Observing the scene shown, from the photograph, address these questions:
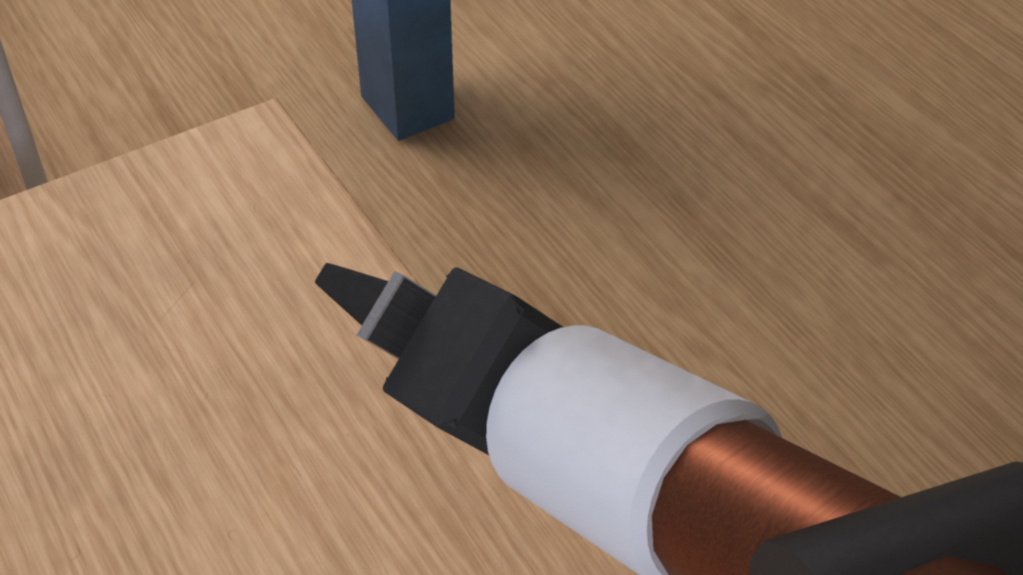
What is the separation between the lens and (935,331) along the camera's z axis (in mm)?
1770

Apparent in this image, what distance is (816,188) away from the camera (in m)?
1.944

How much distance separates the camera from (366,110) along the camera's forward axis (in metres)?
2.052

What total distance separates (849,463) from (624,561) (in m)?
1.336

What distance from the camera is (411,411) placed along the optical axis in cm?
72.9

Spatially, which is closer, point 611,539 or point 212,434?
point 611,539

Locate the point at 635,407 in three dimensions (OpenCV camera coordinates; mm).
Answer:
(31, 30, 354)

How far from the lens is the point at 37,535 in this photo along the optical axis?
0.678 meters

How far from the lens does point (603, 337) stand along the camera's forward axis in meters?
0.392

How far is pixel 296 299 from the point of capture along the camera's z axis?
2.564 ft

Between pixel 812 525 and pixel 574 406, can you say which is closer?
pixel 812 525

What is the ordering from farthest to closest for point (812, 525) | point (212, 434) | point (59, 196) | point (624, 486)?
point (59, 196)
point (212, 434)
point (624, 486)
point (812, 525)

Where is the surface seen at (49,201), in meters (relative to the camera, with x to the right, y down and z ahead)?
(-0.274, -0.051, 0.833)

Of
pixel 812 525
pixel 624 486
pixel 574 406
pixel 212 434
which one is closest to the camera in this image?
pixel 812 525

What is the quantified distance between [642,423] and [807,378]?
4.626 ft

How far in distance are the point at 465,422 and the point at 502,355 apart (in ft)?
0.069

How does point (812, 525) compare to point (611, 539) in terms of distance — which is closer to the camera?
point (812, 525)

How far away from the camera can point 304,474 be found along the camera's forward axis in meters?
0.702

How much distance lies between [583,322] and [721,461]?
56.91 inches

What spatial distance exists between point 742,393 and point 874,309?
0.229 m

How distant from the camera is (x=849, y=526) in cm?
29.1

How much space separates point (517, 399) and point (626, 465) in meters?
0.048

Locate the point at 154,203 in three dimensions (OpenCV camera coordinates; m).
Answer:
(-0.212, -0.050, 0.832)
